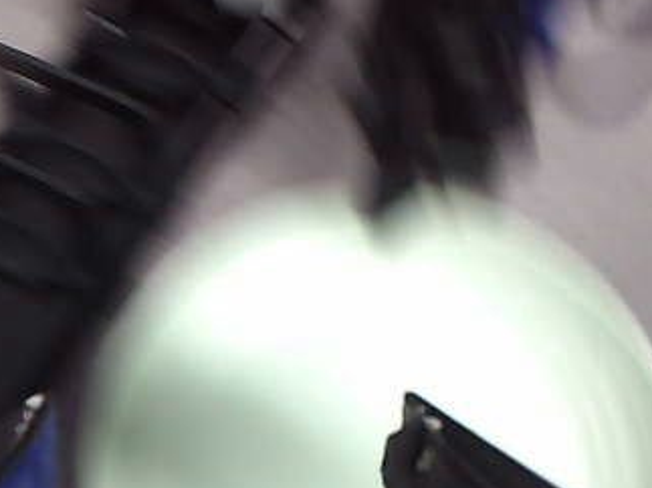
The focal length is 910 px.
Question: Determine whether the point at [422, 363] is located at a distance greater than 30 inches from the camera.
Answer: No.

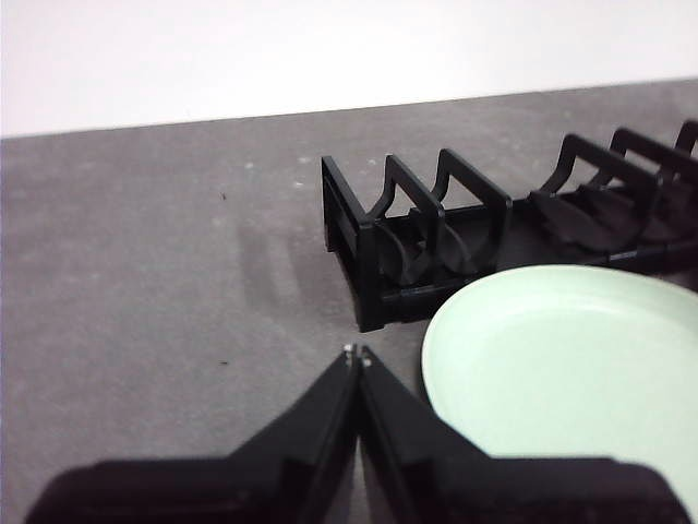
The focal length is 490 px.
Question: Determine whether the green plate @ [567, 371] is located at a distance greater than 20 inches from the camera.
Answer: No.

